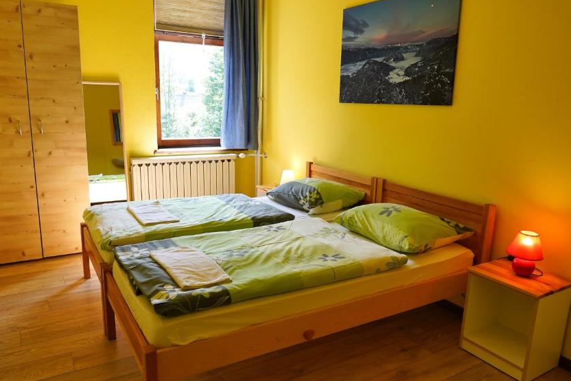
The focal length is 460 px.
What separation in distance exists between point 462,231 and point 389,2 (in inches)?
65.3

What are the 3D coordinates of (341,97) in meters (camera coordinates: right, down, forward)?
(0.46, -0.76, 3.80)

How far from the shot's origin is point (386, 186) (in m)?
3.46

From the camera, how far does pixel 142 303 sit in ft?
6.53

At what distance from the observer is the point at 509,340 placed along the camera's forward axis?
2626mm

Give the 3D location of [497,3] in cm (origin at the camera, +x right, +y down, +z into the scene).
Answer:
(120, -106, 264)

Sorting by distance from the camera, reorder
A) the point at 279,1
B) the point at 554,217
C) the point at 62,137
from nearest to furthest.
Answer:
1. the point at 554,217
2. the point at 62,137
3. the point at 279,1

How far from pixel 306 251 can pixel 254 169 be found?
108 inches

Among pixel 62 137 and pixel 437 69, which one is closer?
pixel 437 69

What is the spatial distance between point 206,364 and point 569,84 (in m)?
2.22

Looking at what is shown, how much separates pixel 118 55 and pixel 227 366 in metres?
3.06

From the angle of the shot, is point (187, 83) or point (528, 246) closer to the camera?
point (528, 246)

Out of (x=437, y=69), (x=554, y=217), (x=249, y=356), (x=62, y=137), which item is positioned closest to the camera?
(x=249, y=356)

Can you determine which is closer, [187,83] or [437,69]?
[437,69]

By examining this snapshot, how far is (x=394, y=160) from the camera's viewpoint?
3.41m

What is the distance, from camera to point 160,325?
6.03ft

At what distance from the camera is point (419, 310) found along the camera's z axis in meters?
3.11

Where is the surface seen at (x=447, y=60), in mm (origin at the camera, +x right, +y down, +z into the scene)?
(1011, -811, 2916)

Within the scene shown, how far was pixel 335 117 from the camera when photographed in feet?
12.9

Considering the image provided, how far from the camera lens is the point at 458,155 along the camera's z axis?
2.94 m

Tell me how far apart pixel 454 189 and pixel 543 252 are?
0.66 m

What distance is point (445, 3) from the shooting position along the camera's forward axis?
2.89 metres

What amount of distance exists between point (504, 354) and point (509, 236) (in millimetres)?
669
